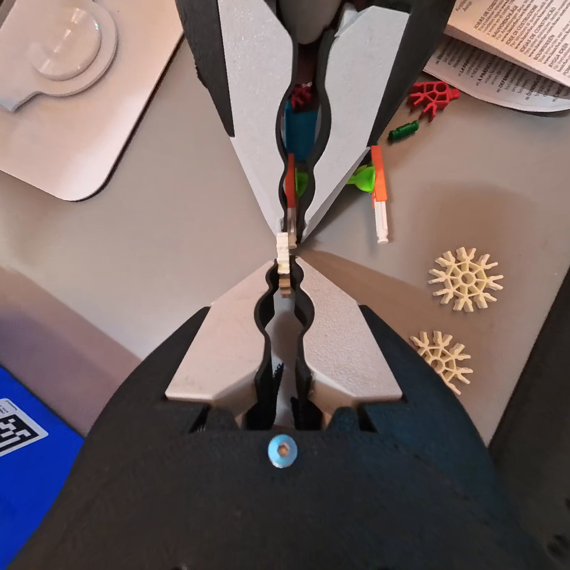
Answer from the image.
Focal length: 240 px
Operator: Along the viewing direction, how far away is the point at <178, 258>, in mm? Just the number.
Robot: 171
Operator: which of the point at <438, 397> and the point at <74, 75> does the camera see from farther away
Robot: point at <74, 75>
Operator: Tell me how far into the scene the point at <59, 108> sits, measured from the camera. Measure in mm. Just the number.
Robot: 194
Operator: What's the depth of the point at <136, 237> in this frame, in mm? Just the number.
Robot: 176
Operator: Straight-line distance, the point at <178, 258> to the point at <74, 75>, in mm? Just the number.
Robot: 174
Operator: the depth at the point at <327, 275>, in mm? Just the number.
Robot: 156
Operator: What depth would a depth sensor at the camera report for the point at <23, 468>, in mm? Just the number.
Robot: 126
Operator: Estimate, in the real 3D scene, the distance from the point at <327, 275> to the point at <438, 397>. Measure in mm. Just the number.
Robot: 101
